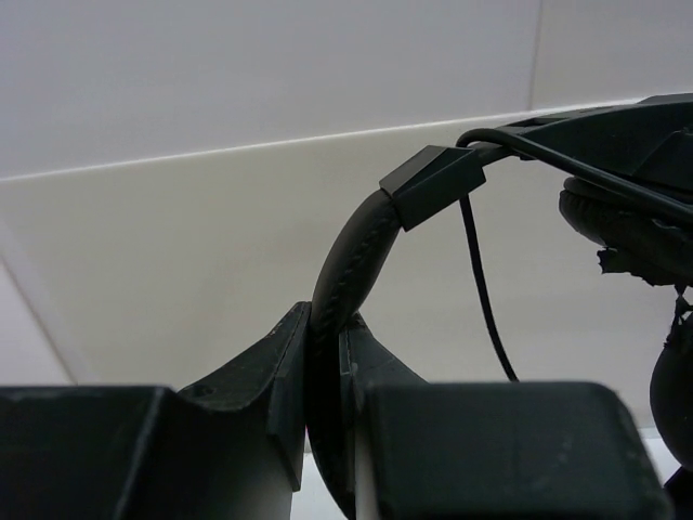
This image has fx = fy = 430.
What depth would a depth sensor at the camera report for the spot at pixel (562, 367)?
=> The depth is 25.7 inches.
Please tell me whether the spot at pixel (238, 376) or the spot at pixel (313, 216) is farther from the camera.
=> The spot at pixel (313, 216), it's more distant.
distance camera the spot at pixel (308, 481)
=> Approximately 27.0 inches.
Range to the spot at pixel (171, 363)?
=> About 25.5 inches from the camera.
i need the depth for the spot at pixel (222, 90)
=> Estimated at 17.6 inches.
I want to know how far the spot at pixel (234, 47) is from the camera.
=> About 16.8 inches from the camera.
